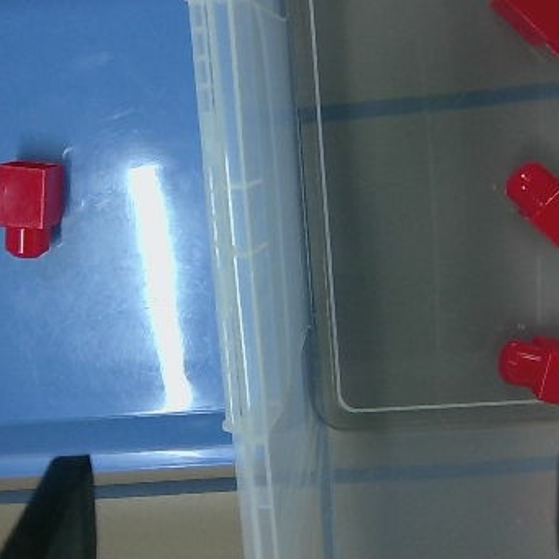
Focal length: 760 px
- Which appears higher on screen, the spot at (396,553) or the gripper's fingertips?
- The gripper's fingertips.
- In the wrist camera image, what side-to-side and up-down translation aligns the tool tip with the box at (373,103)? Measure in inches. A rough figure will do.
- 2 inches right; 3 inches up.
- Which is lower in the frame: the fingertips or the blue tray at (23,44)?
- The fingertips.
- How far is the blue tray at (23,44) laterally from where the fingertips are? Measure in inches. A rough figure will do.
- 6 inches left.
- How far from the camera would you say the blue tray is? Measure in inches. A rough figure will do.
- 19 inches.
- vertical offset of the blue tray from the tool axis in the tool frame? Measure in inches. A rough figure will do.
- 5 inches up.
